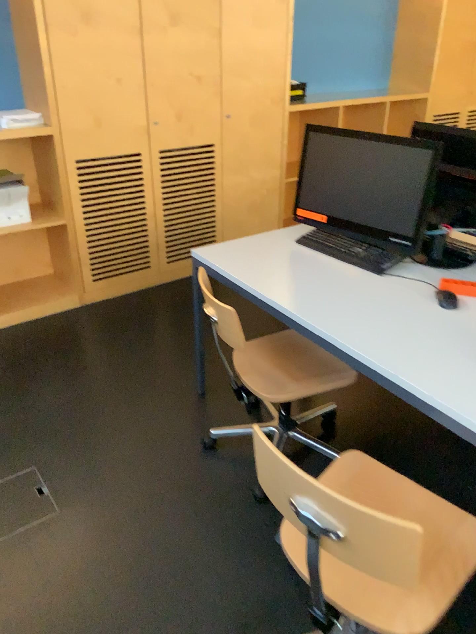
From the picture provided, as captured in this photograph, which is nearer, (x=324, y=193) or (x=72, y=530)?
(x=72, y=530)

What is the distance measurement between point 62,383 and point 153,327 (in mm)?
673

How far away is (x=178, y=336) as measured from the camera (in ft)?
9.73

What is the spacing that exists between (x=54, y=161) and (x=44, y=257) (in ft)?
2.50

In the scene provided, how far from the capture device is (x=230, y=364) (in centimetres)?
199

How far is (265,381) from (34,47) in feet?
7.20

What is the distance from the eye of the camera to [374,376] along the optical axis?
1408 millimetres

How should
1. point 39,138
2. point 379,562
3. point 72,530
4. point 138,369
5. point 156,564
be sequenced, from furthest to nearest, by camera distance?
point 39,138 → point 138,369 → point 72,530 → point 156,564 → point 379,562

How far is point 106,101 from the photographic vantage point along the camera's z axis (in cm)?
297

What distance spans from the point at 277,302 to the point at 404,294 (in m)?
0.44

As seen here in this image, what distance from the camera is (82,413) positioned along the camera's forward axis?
2363 millimetres

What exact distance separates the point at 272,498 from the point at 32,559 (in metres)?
1.08

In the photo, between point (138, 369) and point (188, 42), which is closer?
point (138, 369)

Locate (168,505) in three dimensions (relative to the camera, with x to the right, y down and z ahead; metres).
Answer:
(-0.25, 0.71, 1.90)

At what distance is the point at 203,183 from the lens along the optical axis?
357 centimetres

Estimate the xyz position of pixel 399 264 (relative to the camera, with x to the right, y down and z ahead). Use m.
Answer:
(0.61, -0.17, 2.00)

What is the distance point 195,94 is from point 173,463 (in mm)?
2290

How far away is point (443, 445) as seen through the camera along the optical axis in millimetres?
2164

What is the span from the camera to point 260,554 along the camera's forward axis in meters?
1.73

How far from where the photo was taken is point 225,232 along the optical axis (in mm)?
3816

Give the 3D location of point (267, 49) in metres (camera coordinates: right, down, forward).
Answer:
(0.20, -1.71, 3.46)

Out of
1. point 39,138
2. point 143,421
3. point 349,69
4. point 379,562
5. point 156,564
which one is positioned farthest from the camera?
point 349,69

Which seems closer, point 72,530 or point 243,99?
point 72,530
